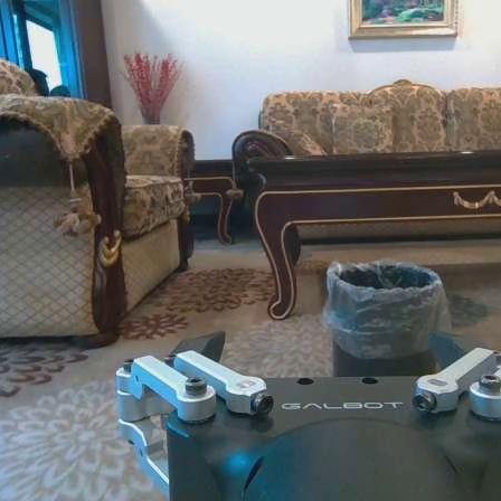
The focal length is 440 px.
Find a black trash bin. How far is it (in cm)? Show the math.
Location: (386, 305)
Edges: (323, 320), (448, 317)
Span in pixels = √((448 - 323)² + (320 - 317)²) = 125 px
True span ≈ 24.6 cm
Depth = focal length × true span / span in pixels = 440 × 24.6 / 125 = 86.6 cm
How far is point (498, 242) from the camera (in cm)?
249.1
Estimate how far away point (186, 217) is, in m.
2.027
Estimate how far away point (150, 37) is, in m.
3.210
